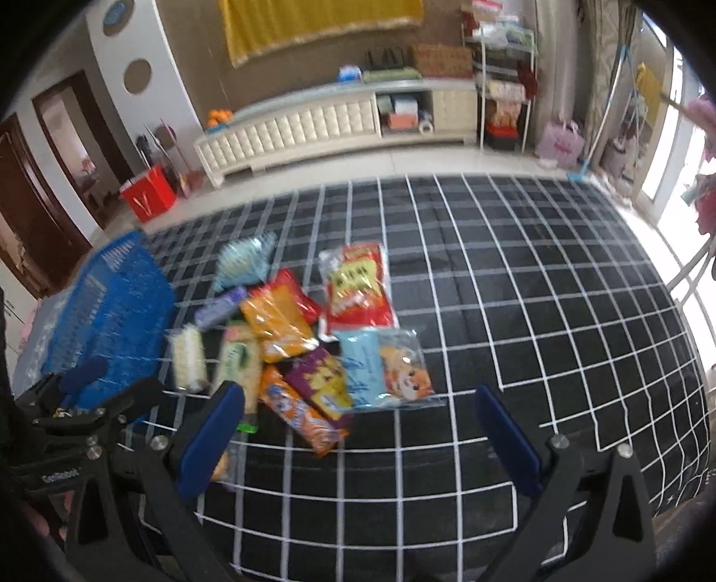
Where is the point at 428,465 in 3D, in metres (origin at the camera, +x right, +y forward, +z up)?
(0.060, 0.201, -0.138)

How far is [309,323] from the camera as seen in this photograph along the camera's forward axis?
0.301 meters

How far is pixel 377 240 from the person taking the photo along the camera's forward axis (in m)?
0.366

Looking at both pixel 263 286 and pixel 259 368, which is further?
pixel 263 286

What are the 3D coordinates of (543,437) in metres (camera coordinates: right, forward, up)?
(0.060, 0.066, -0.043)

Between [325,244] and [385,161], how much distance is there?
48.04 inches

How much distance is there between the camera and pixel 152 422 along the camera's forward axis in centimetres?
25.5

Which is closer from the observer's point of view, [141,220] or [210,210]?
[210,210]

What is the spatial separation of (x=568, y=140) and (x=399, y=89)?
40.18 inches

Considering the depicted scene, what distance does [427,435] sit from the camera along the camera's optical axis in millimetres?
217

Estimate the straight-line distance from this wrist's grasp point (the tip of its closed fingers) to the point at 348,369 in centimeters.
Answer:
9.9

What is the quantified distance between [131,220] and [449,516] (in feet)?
9.298

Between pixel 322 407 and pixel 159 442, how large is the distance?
7.34 inches

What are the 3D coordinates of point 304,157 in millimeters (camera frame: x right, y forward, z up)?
(-336, 1494, 904)

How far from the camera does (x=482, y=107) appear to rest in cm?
115.0

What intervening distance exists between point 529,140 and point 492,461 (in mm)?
1843

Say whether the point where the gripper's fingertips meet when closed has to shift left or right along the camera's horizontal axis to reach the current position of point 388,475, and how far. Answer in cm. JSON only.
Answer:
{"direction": "right", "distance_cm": 2.4}

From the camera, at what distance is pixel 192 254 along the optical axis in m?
0.434

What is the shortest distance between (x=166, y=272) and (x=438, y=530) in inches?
22.05

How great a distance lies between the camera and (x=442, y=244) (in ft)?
1.124

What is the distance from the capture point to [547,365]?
22.7cm

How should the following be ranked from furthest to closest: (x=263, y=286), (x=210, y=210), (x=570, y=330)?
(x=210, y=210)
(x=263, y=286)
(x=570, y=330)

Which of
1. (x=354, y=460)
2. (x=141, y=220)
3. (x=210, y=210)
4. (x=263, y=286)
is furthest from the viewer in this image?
(x=141, y=220)

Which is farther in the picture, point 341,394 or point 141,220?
point 141,220

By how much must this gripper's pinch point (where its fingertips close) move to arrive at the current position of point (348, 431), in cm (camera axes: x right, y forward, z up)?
(-1.0, 10.2, -7.9)

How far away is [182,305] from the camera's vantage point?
0.363 meters

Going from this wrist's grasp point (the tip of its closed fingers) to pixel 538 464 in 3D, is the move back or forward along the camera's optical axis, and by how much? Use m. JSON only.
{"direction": "back", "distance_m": 0.071}
